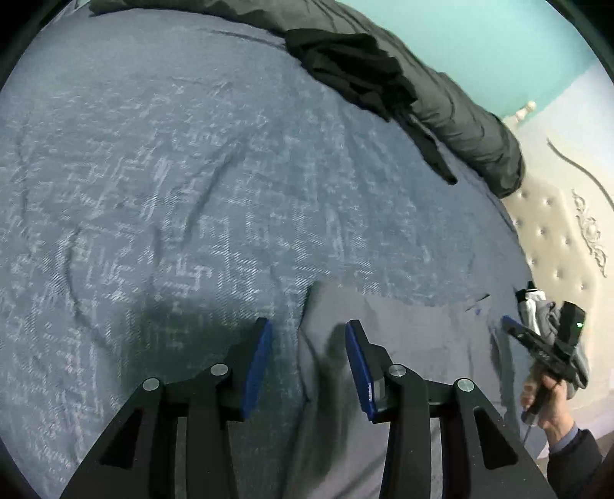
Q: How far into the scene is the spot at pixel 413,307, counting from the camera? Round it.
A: 8 inches
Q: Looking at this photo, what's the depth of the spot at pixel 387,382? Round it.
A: 3 inches
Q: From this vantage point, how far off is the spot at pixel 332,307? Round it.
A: 6 inches
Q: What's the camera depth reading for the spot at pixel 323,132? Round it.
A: 10 inches
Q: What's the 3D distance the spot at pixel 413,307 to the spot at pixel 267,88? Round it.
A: 12 inches
